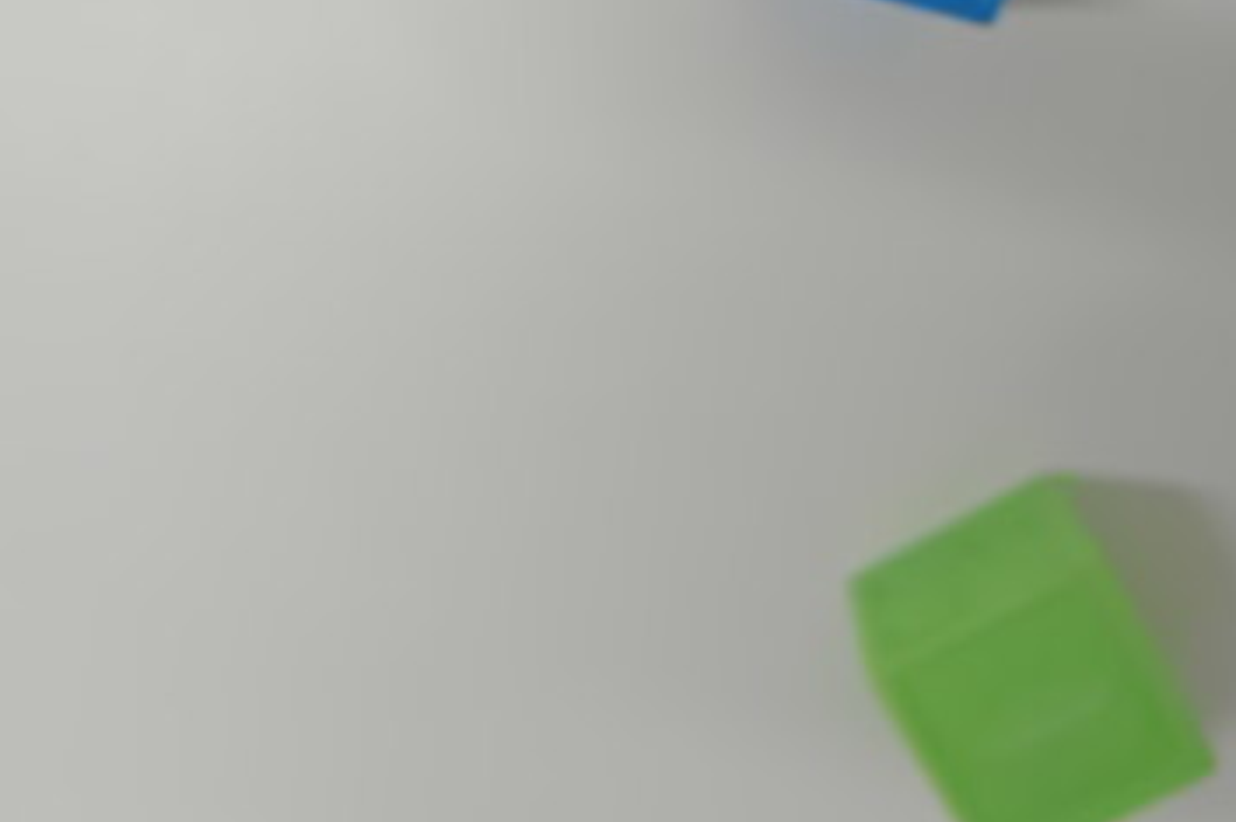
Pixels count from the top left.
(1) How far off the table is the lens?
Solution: The camera is at 39.2 cm.
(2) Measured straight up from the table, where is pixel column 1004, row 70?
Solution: Its height is 0.0 cm.
